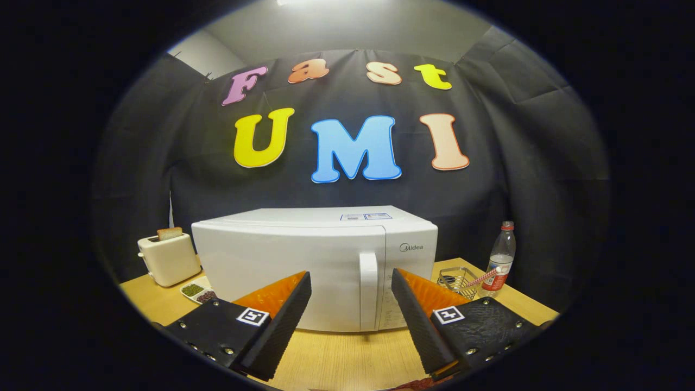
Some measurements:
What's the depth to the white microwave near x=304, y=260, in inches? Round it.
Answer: 8 in.
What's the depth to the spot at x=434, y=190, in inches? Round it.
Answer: 23 in.
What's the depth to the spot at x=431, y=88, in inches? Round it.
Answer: 26 in.
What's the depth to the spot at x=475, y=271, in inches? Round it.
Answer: 16 in.
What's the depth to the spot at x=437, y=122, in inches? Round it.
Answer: 24 in.
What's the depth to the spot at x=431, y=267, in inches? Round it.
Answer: 8 in.
